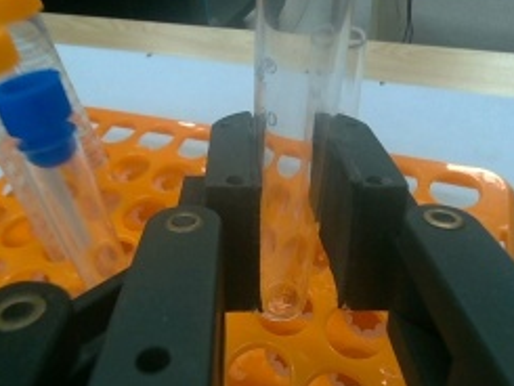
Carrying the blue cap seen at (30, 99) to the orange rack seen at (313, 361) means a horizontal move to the right in the frame.
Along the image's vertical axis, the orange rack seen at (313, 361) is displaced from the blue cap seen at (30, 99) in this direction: down.
